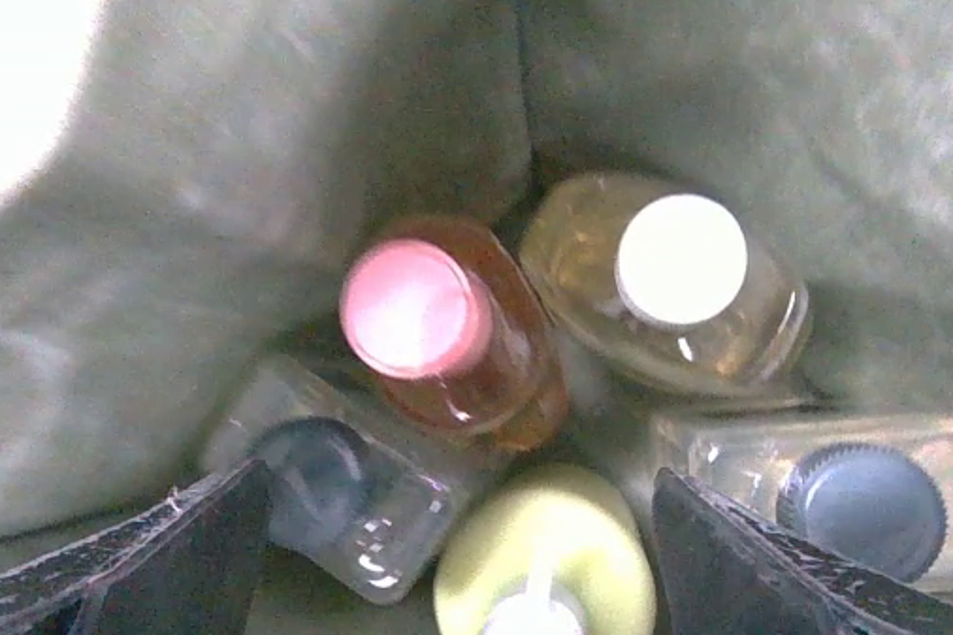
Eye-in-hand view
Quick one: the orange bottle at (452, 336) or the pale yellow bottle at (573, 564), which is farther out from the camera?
Farther: the pale yellow bottle
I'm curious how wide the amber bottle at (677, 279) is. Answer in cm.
My estimate is 8.7 cm.
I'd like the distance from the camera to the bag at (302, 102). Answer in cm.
Somewhere near 12.6 cm.
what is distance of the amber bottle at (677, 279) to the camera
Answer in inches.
Approximately 7.0 in.
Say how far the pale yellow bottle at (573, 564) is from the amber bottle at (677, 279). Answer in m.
Close to 0.103 m.
